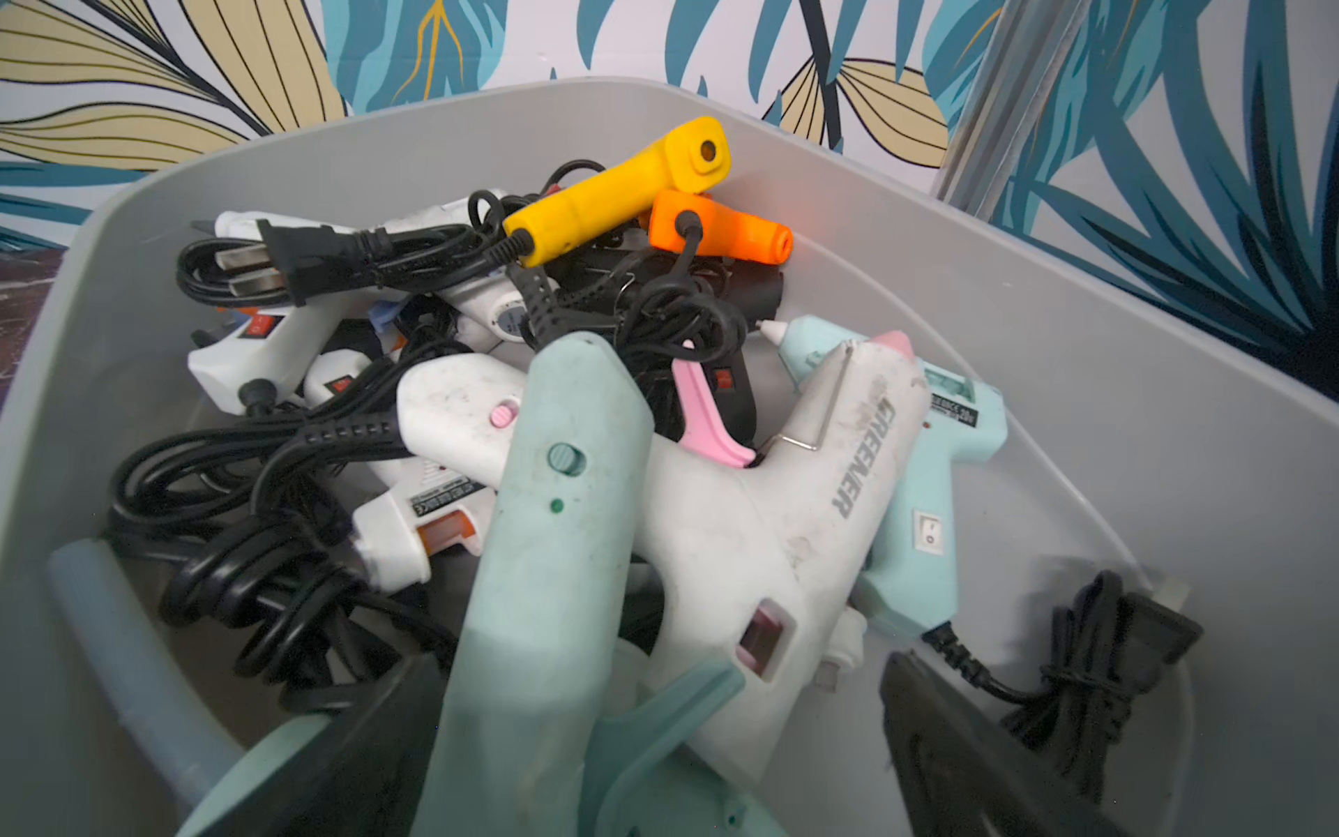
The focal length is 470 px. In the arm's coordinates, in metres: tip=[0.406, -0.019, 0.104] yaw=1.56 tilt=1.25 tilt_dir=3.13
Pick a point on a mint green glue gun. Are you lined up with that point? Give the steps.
Mint green glue gun: pixel (557, 506)
Where the gripper would land if lowered straight down: (660, 705)
Gap right in the image ≈ -0.022 m
Gap up in the image ≈ 0.026 m
Image right, in the arm's axes = (cos(yaw), sin(yaw)) = (cos(1.56), sin(1.56)) = (0.011, 1.000)
Image up, in the arm's axes = (-sin(yaw), cos(yaw)) = (-1.000, 0.011)
Move = gap right · image right + gap up · image up = -0.022 · (0.011, 1.000) + 0.026 · (-1.000, 0.011) = (-0.026, -0.022) m
Goal = tip + move = (0.406, -0.019) + (-0.026, -0.022) = (0.380, -0.041) m
Length of the move = √((-0.026)² + (-0.022)²) = 0.034 m
Lined up (within 0.02 m)? 0.034 ≥ 0.02, so no
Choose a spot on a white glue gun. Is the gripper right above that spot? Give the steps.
White glue gun: pixel (724, 521)
Where the gripper would land if lowered straight down: (660, 705)
Gap right in the image ≈ 0.020 m
Gap up in the image ≈ 0.045 m
Image right, in the arm's axes = (cos(yaw), sin(yaw)) = (cos(1.56), sin(1.56)) = (0.011, 1.000)
Image up, in the arm's axes = (-sin(yaw), cos(yaw)) = (-1.000, 0.011)
Move = gap right · image right + gap up · image up = 0.020 · (0.011, 1.000) + 0.045 · (-1.000, 0.011) = (-0.045, 0.020) m
Goal = tip + move = (0.406, -0.019) + (-0.045, 0.020) = (0.361, 0.001) m
Length of the move = √((-0.045)² + 0.020²) = 0.049 m
Lined up (within 0.02 m)? 0.049 ≥ 0.02, so no
